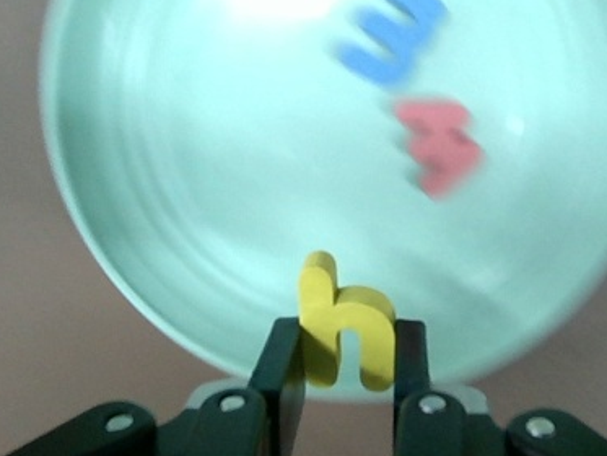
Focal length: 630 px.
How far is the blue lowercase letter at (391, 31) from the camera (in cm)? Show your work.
True size ≈ 2.6 cm
Endpoints: (358, 12), (423, 50)
Apparent size = √((423 − 358)² + (50 − 12)²) = 75 px
Depth = focal length × true size ÷ apparent size = 630 × 2.6 ÷ 75 = 21.8 cm
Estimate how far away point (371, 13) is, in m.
0.219
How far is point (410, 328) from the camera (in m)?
0.155
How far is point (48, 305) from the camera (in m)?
0.239
